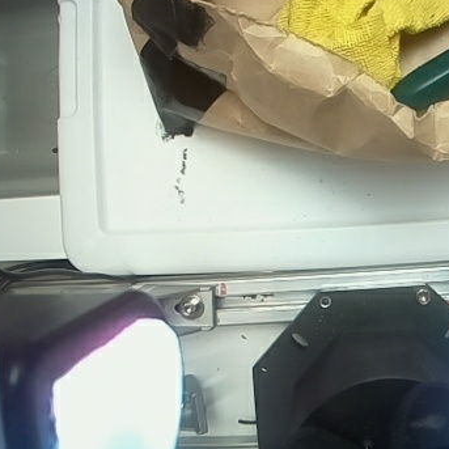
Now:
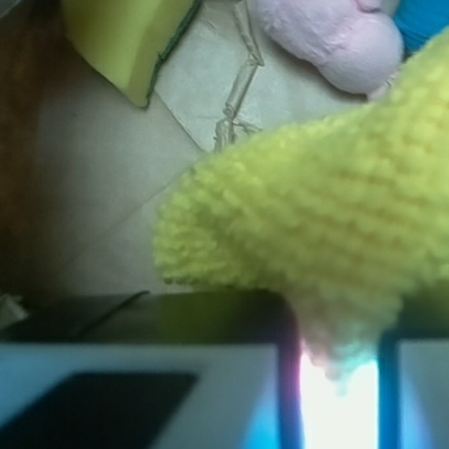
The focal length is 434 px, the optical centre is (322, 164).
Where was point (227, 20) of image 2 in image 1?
out of view
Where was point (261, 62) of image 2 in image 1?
out of view
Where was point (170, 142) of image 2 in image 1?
out of view
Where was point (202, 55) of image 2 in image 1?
out of view
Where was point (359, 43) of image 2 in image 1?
out of view
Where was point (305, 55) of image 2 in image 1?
out of view
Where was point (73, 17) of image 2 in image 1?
out of view
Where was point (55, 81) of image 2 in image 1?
out of view
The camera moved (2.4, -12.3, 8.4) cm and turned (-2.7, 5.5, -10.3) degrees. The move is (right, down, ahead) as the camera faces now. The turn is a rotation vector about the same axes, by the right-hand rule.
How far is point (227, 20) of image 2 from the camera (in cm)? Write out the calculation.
In image 1: out of view, so can't triangulate
Depth by eye ≈ 19.4 cm
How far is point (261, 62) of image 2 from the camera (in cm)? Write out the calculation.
In image 1: out of view, so can't triangulate
Depth by eye ≈ 19.6 cm
